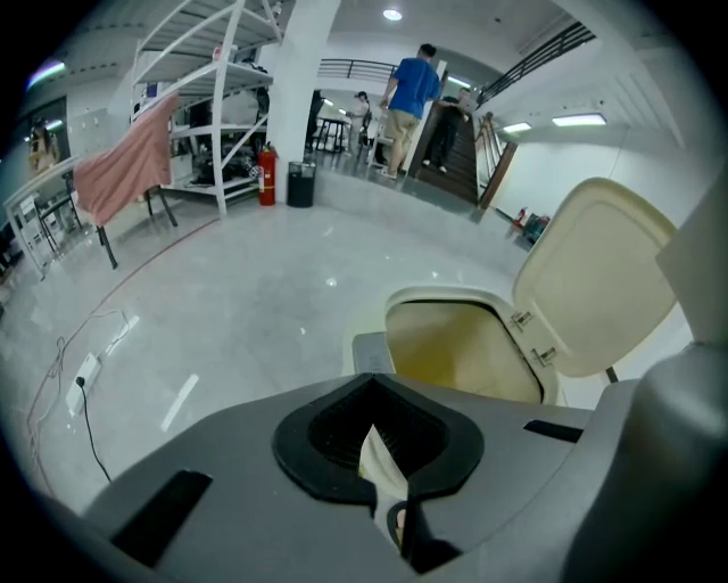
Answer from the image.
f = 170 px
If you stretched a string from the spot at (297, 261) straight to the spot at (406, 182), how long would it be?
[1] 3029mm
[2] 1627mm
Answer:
[2] 1627mm
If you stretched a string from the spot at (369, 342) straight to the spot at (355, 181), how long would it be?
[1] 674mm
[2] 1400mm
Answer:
[2] 1400mm
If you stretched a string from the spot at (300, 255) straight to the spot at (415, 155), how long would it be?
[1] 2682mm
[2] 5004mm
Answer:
[1] 2682mm
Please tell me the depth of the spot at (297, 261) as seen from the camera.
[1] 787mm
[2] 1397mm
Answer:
[1] 787mm
